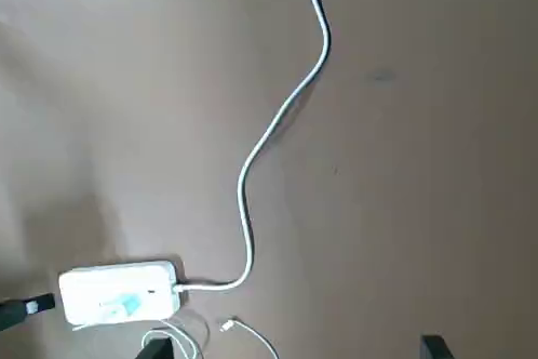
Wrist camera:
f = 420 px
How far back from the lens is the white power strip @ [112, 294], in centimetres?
Approximately 66.0 centimetres.
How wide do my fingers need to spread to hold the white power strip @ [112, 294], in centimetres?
It's about 9.3 centimetres across.
